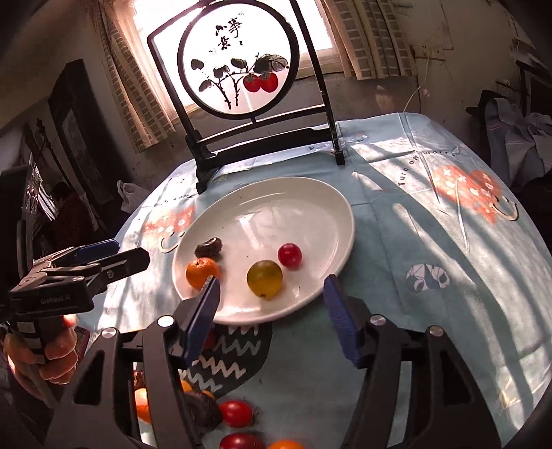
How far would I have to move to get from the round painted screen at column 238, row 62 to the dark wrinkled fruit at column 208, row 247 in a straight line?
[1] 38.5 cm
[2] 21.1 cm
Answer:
[1] 38.5 cm
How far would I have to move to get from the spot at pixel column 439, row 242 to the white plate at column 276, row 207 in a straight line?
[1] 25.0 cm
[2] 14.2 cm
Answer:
[1] 25.0 cm
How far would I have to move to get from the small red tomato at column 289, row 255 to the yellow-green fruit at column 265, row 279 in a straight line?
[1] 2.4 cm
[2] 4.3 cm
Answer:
[2] 4.3 cm
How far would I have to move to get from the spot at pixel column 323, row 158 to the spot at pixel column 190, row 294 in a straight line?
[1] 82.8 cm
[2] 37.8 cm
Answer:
[2] 37.8 cm
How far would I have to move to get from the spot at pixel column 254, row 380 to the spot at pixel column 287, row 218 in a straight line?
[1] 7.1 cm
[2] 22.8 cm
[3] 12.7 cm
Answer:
[2] 22.8 cm
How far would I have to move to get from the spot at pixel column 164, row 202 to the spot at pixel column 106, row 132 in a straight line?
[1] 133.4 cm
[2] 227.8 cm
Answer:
[1] 133.4 cm
